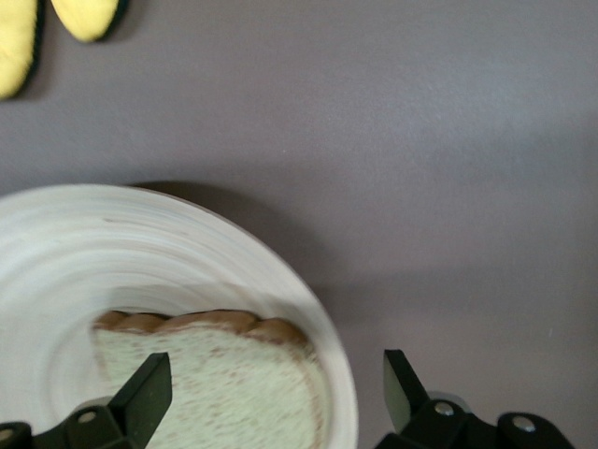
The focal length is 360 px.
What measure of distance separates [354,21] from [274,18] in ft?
0.157

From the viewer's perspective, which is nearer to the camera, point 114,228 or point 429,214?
point 114,228

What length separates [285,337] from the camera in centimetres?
20.4

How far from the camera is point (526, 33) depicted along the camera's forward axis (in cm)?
21.3

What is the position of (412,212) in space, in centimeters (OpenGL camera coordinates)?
(7.2, 0.9, -23.4)

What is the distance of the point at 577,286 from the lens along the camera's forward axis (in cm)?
24.1

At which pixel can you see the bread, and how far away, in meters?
(216, 374), 0.214 meters

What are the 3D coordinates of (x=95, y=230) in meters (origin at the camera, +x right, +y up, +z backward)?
(-0.118, -0.003, -0.206)

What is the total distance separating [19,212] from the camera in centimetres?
19.4

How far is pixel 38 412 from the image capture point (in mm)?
244

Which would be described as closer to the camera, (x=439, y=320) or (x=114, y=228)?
(x=114, y=228)

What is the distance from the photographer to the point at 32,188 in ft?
0.785

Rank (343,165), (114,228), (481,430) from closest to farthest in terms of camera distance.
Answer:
1. (481,430)
2. (114,228)
3. (343,165)

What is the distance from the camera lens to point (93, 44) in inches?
8.60

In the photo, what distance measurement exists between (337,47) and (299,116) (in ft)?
0.152

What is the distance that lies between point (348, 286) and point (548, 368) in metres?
0.154

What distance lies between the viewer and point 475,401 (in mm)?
258

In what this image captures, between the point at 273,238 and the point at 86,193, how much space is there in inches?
4.38
